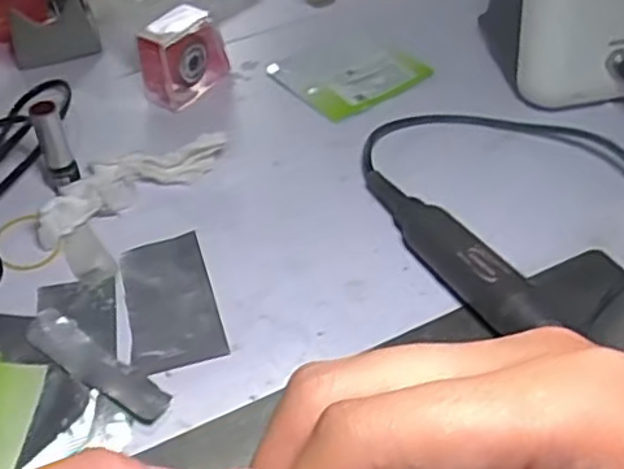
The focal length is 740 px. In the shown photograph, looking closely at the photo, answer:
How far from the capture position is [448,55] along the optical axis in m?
0.54

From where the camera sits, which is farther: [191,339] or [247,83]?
[247,83]

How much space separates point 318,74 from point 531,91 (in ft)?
0.47

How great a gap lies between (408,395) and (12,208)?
359 mm

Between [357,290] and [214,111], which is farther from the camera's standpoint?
[214,111]

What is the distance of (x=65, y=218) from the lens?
409 millimetres

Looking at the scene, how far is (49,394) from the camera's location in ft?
1.11

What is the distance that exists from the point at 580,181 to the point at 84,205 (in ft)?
0.93

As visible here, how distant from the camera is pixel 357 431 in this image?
0.448 ft

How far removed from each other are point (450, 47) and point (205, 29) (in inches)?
6.99

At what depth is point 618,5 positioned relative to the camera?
1.464 ft

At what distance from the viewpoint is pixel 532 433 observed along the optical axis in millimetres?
134

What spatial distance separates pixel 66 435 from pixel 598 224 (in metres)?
0.30

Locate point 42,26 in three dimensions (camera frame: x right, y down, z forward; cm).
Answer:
(-19.7, -15.2, 53.4)

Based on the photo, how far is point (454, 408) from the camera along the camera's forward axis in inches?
5.41

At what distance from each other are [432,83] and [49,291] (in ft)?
0.95

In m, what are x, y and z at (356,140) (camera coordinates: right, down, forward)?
(0.028, -0.059, 0.474)

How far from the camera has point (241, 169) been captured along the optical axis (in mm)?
459

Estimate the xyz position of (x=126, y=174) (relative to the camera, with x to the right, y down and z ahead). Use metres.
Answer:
(-0.113, -0.036, 0.446)

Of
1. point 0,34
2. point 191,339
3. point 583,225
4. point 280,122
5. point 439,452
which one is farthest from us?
point 0,34

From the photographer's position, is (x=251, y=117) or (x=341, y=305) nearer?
(x=341, y=305)

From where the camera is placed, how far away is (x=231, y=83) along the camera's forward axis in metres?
0.53

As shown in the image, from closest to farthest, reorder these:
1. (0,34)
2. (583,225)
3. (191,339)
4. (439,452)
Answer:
1. (439,452)
2. (191,339)
3. (583,225)
4. (0,34)
